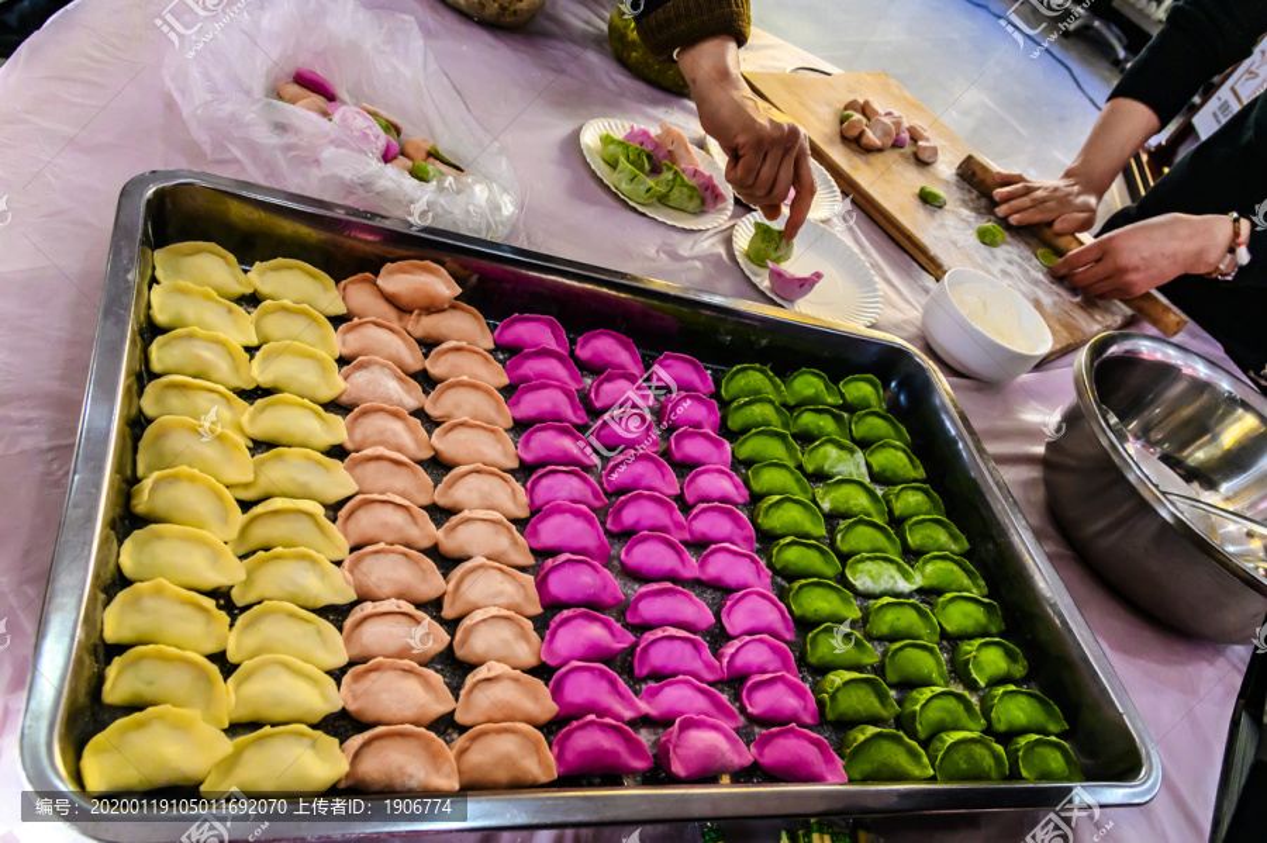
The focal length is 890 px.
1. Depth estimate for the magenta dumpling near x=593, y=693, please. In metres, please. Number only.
0.540
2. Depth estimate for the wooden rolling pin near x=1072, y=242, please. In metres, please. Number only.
1.087
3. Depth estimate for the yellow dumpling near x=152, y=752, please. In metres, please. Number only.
0.429
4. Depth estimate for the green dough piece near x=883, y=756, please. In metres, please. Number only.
0.570
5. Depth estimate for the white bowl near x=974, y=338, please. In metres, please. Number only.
0.837
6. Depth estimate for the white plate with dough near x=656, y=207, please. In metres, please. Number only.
0.873
